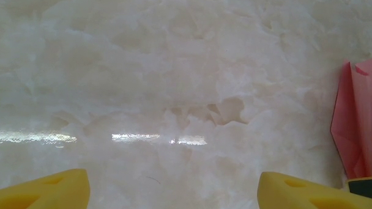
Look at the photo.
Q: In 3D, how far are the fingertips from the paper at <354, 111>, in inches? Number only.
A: 11.2
